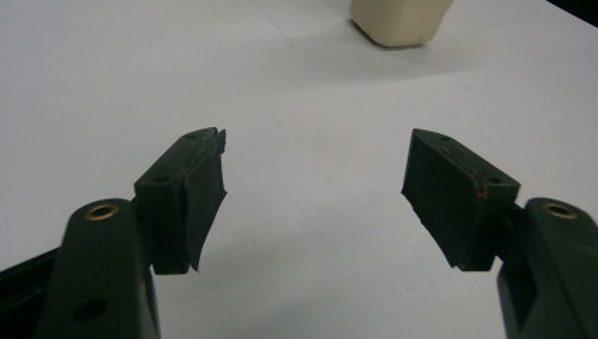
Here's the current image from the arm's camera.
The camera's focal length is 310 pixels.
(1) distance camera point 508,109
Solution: 28.9 cm
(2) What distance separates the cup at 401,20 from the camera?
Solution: 29.3 cm
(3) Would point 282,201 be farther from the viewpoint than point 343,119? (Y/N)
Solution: N
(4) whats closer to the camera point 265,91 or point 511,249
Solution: point 511,249
